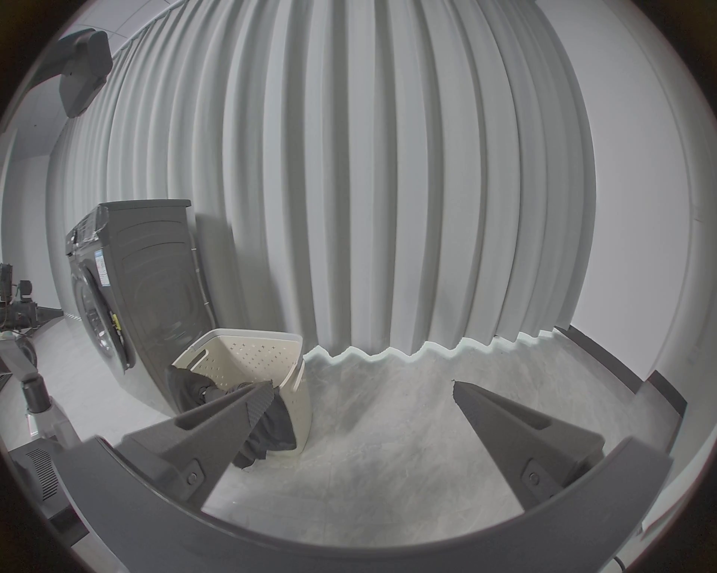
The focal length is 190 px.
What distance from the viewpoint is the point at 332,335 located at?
0.919 metres

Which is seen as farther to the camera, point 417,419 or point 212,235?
point 212,235

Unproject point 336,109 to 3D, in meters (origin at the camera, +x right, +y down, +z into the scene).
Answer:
(-0.091, -0.722, 0.617)

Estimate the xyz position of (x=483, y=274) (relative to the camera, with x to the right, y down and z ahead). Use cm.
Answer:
(63.3, -6.1, 88.5)

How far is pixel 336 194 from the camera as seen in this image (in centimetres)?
74.0

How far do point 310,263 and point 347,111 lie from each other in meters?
0.703

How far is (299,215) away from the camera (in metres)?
0.787

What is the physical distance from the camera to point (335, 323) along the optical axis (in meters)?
0.911

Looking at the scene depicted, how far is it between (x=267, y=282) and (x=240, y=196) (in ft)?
1.382

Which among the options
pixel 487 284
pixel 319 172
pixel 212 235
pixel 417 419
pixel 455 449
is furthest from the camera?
pixel 487 284

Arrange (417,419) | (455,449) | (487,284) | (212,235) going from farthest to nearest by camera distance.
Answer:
(487,284)
(212,235)
(417,419)
(455,449)

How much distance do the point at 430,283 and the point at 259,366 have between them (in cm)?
80.1

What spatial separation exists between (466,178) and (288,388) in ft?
3.267

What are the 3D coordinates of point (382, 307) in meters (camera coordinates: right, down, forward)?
(0.111, 0.101, 0.899)

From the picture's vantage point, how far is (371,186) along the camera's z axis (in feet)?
2.351

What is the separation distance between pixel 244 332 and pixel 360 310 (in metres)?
0.517

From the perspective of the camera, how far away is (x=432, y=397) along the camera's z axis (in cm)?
71.4

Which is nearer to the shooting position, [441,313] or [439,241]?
[439,241]

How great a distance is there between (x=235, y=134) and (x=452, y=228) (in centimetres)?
105.7

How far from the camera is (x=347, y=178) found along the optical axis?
752 millimetres

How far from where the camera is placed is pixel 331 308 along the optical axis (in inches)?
34.24

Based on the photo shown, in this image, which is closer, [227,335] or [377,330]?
[227,335]

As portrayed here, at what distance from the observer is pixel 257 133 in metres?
0.674
